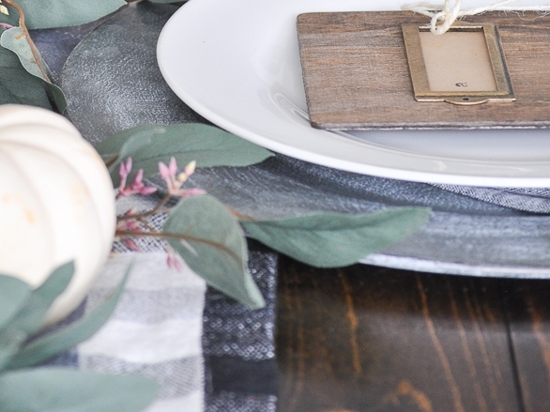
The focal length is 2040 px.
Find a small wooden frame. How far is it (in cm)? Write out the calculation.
Pixel: (457, 64)
Endpoints: (404, 49), (510, 79)
Size in pixels = √((510 - 404)² + (79 - 49)²) = 110 px
Actual size ≈ 5.3 cm
Distance from the camera = focal length · actual size / size in pixels = 2040 · 5.3 / 110 = 98.3 cm
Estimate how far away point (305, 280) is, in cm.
93.6
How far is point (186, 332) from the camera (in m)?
0.897
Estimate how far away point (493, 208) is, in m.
0.947
